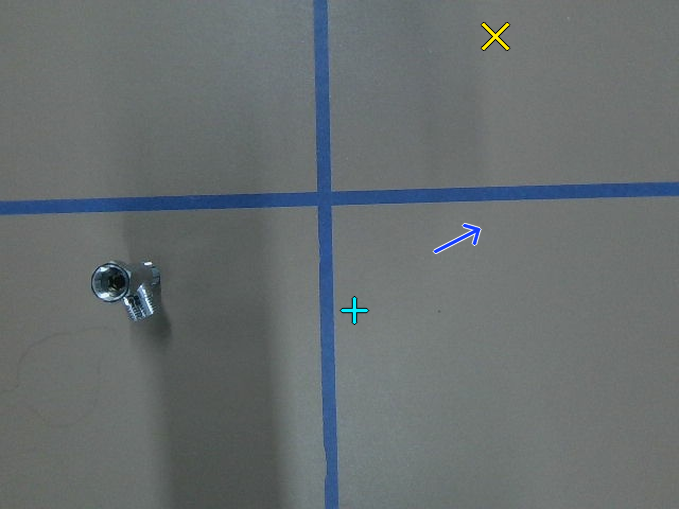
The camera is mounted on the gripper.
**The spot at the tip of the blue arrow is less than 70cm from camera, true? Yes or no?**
yes

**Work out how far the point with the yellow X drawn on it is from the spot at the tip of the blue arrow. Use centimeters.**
13.9

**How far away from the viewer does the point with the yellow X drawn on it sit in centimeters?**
35.0

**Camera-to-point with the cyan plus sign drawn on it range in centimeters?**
35.7

